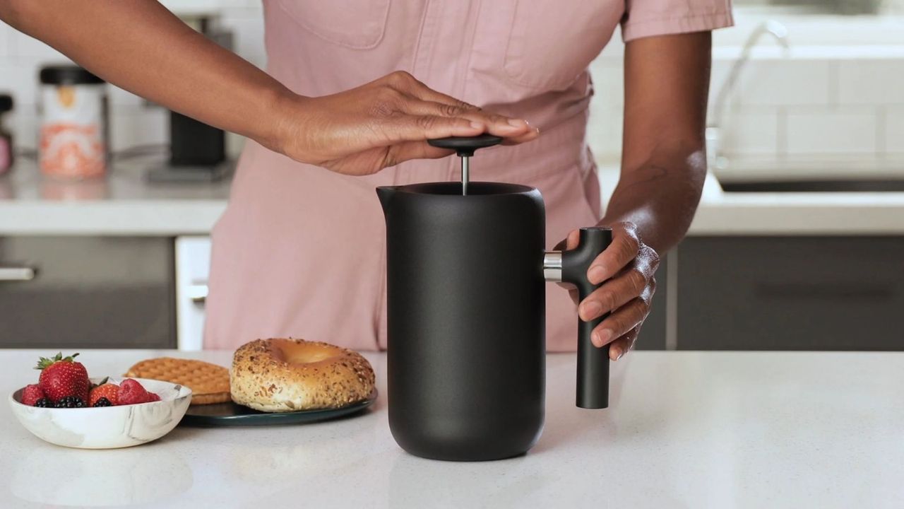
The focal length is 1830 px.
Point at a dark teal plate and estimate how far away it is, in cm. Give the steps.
Pixel: (264, 418)
Edge pixels: (183, 418), (376, 399)
Span in the image = sqrt((376 - 183)^2 + (418 - 399)^2) = 194 px
Physical span: about 14.1 cm
Distance from the camera = focal length * physical span / span in the image = 1830 * 14.1 / 194 = 133.0 cm
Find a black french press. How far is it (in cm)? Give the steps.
Pixel: (477, 314)
Edge pixels: (472, 138), (483, 458)
Span in the image = sqrt((483 - 472)^2 + (458 - 138)^2) = 320 px
Physical span: about 21.6 cm
Distance from the camera = focal length * physical span / span in the image = 1830 * 21.6 / 320 = 123.5 cm
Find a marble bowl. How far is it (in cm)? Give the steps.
Pixel: (106, 419)
Edge pixels: (25, 427), (186, 408)
Span in the image = sqrt((186 - 25)^2 + (427 - 408)^2) = 162 px
Physical span: about 11.2 cm
Distance from the camera = focal length * physical span / span in the image = 1830 * 11.2 / 162 = 126.5 cm
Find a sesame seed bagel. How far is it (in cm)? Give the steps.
Pixel: (299, 376)
Edge pixels: (229, 374), (374, 379)
Span in the image = sqrt((374 - 229)^2 + (379 - 374)^2) = 145 px
Physical span: about 10.6 cm
Distance from the camera = focal length * physical span / span in the image = 1830 * 10.6 / 145 = 133.8 cm
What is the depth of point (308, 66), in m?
1.72
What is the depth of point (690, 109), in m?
1.65
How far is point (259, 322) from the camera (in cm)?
172.9
